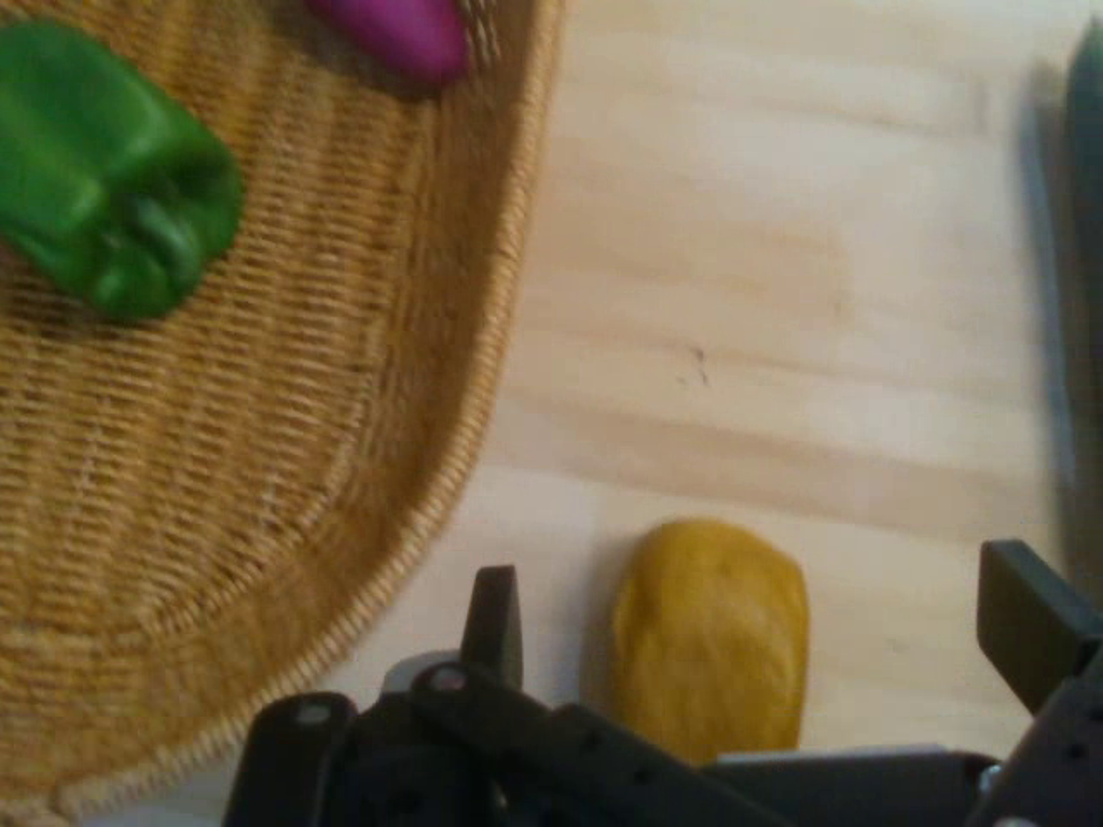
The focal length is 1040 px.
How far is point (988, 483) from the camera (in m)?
0.34
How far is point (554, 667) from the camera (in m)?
0.32
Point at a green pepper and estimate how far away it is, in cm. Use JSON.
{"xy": [114, 173], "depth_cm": 28.8}
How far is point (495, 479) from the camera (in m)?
0.33
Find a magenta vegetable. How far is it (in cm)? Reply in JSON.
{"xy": [402, 30], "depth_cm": 33.9}
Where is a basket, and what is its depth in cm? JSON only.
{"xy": [261, 519], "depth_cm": 32.3}
